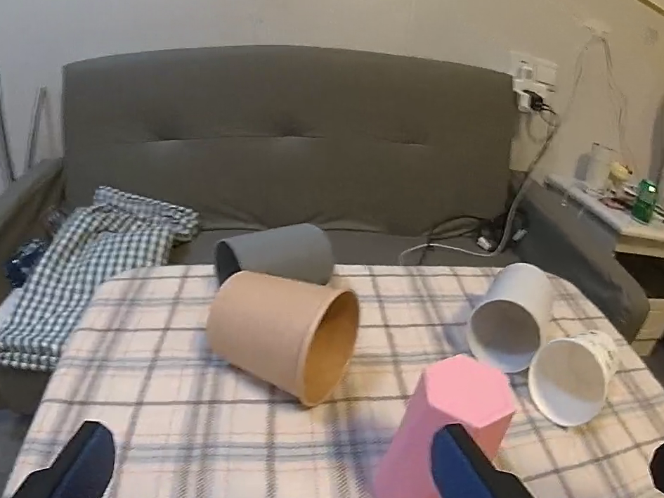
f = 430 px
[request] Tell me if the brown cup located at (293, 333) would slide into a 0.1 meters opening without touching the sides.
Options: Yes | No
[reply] Yes
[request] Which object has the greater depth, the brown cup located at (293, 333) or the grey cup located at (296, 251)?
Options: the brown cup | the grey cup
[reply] the grey cup
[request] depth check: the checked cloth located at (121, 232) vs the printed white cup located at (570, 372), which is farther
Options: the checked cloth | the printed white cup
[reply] the checked cloth
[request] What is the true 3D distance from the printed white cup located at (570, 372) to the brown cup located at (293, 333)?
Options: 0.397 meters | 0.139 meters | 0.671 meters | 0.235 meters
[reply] 0.235 meters
